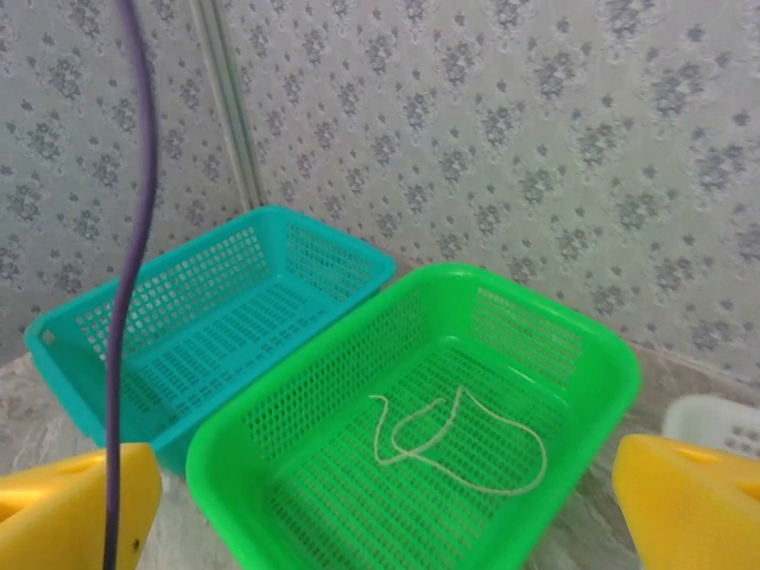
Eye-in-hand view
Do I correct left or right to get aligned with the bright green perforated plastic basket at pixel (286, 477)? Left
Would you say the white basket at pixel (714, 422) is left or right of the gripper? Right
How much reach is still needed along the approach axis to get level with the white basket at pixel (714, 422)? Approximately 22.4 cm
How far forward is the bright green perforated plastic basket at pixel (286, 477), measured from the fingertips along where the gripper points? Approximately 26.1 cm
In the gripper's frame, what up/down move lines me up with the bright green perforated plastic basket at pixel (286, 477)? 29.3 cm down
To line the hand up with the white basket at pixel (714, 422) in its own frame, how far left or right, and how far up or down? 27.4 cm right and 19.2 cm down
